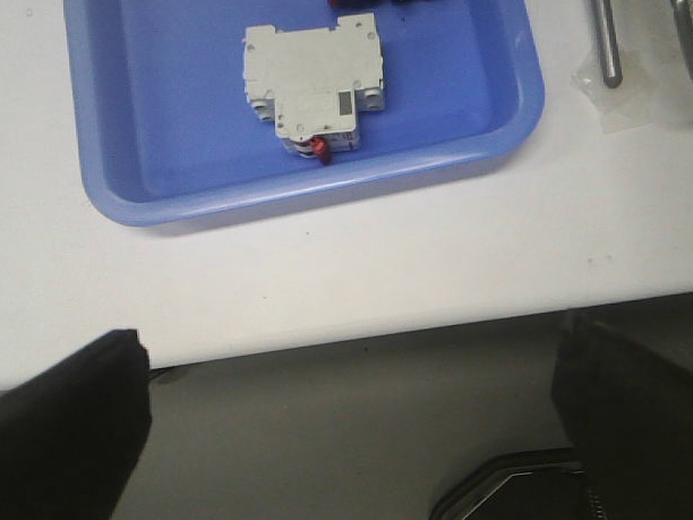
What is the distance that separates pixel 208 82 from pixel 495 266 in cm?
20.8

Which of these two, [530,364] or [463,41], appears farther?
[530,364]

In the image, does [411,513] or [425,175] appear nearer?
[425,175]

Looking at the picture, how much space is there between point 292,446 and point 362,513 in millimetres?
177

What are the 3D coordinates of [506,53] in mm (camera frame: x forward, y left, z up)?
(305, -89, 115)

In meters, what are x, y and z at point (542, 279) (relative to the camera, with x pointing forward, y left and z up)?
(0.315, -0.111, -0.011)

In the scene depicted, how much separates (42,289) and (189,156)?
0.392ft

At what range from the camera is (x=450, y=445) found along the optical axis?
104.6 centimetres

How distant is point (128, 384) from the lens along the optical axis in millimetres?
88

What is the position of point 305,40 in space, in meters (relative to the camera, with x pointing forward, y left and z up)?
(0.304, 0.023, 0.122)

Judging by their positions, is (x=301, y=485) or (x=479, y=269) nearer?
(x=479, y=269)

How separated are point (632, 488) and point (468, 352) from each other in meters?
1.005

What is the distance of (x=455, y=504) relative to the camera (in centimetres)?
97.7

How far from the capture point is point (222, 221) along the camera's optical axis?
336mm

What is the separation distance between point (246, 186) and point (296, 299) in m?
0.072

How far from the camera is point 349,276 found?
1.067 ft

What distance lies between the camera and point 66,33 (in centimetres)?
36.1

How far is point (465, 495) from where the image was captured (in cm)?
97.9

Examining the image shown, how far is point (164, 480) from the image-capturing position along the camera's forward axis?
3.691 feet

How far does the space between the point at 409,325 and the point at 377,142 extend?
0.111 m

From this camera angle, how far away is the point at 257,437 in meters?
1.105
